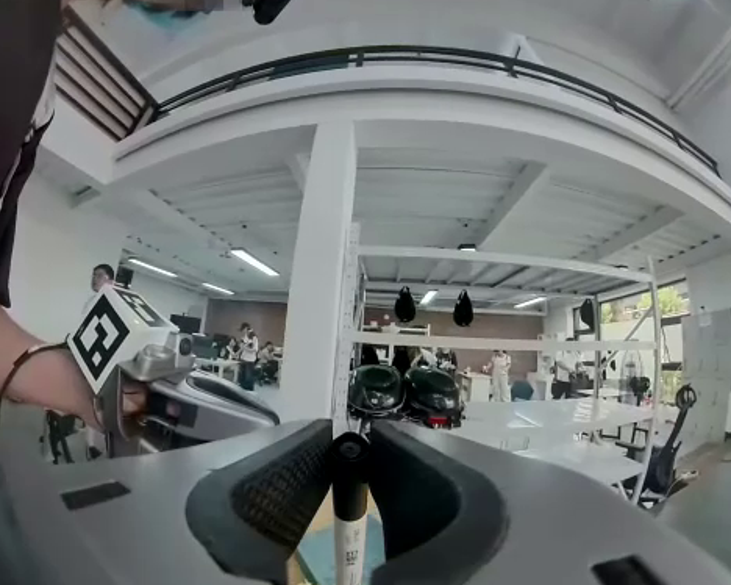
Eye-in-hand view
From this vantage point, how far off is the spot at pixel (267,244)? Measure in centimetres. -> Around 388.4 centimetres
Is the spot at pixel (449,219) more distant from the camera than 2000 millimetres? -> Yes
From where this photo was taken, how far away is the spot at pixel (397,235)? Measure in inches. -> Around 129.0 inches
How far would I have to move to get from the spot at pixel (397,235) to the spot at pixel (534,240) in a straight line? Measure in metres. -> Around 1.952 metres
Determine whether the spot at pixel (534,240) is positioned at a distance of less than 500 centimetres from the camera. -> Yes
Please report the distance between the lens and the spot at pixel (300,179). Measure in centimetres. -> Around 188.6 centimetres
